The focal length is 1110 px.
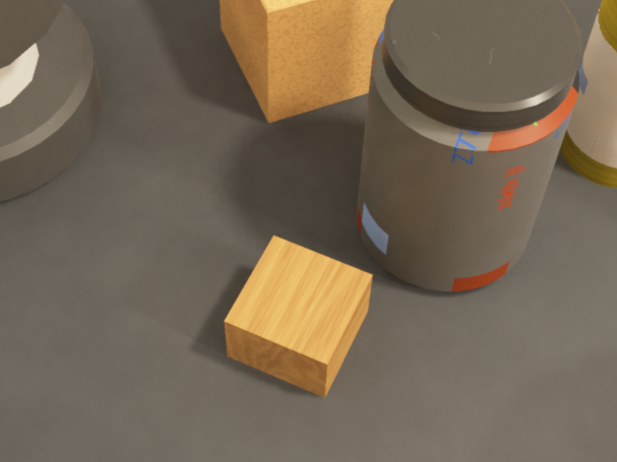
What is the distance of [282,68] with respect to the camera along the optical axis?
0.504m

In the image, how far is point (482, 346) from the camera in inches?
18.48

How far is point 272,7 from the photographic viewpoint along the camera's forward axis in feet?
1.547

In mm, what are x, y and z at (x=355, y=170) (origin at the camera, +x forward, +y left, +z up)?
(519, -22, 28)

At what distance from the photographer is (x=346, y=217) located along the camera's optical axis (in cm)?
50.4

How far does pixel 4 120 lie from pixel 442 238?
0.646ft

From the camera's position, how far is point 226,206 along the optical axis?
1.661ft

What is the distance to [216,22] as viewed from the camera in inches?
22.40

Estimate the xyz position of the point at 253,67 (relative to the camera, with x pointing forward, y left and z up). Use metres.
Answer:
(0.526, 0.026, 0.077)

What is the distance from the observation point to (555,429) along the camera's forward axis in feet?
1.474

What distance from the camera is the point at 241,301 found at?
17.49 inches

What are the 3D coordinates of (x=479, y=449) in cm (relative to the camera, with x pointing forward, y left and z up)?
(44.4, -6.8, -8.7)

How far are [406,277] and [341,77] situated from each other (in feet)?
0.355

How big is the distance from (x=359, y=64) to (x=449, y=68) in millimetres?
138

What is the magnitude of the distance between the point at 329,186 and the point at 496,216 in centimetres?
10.4

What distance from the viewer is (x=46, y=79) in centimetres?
50.0
